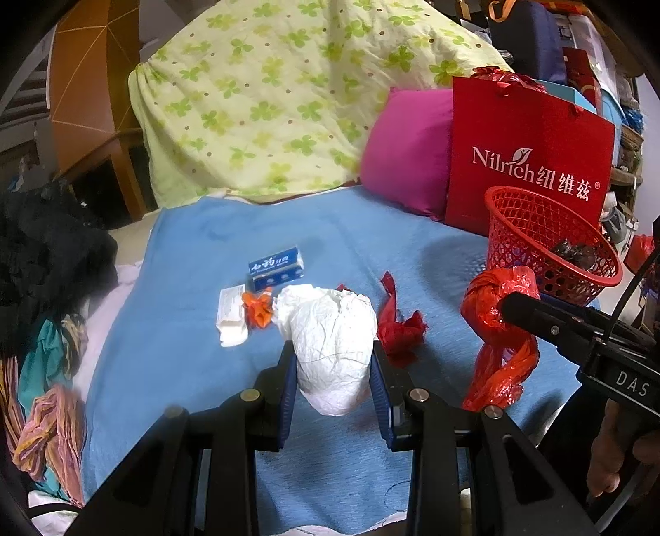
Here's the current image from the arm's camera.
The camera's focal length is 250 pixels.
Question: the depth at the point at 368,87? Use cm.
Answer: About 70.5 cm.

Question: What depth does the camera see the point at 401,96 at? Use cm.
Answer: About 58.6 cm.

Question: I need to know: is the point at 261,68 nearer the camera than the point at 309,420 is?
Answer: No.

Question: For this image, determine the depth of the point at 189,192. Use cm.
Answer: About 94.0 cm.

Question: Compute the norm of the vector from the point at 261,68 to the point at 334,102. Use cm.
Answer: About 35.6 cm.

